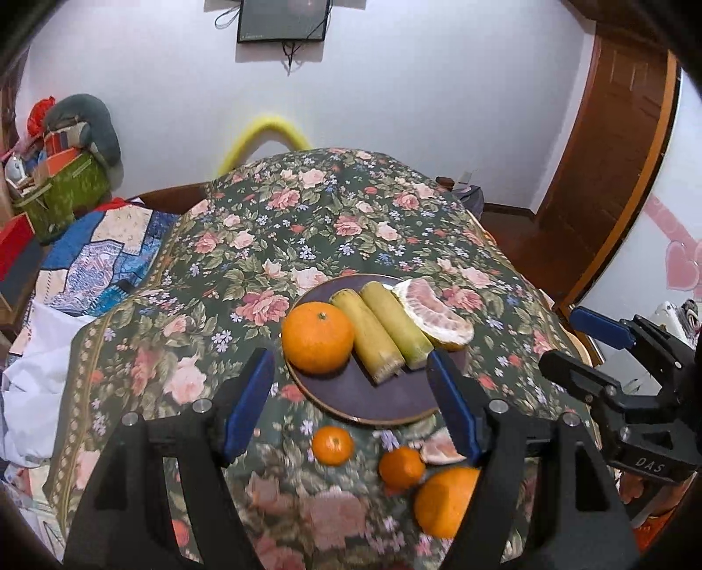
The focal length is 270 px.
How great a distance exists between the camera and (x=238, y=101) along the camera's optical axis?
1002mm

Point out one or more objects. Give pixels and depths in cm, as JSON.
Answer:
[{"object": "pomelo wedge", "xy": [432, 313], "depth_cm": 28.7}, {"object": "dark plate", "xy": [351, 395], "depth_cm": 23.0}, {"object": "large orange", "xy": [317, 336], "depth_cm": 22.0}]

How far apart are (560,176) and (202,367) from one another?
241.2 cm

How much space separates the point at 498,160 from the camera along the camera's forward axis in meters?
1.563

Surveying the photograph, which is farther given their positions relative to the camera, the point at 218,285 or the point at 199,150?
the point at 199,150

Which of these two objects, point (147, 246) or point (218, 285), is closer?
point (218, 285)

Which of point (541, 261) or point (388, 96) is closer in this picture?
point (388, 96)

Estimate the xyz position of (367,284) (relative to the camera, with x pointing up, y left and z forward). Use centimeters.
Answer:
(-0.2, -1.8, 30.7)

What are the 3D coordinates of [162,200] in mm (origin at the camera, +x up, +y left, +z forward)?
(265, 610, 684)

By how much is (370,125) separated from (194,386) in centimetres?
143.6

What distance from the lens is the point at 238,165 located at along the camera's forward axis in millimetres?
1243

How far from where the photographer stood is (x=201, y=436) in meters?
0.058

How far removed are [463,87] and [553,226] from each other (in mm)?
1315

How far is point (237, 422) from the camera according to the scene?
0.069 m

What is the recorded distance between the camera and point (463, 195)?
4.614 feet

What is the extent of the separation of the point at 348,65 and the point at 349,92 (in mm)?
153

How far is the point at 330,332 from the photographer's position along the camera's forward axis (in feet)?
0.737

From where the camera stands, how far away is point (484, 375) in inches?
10.23
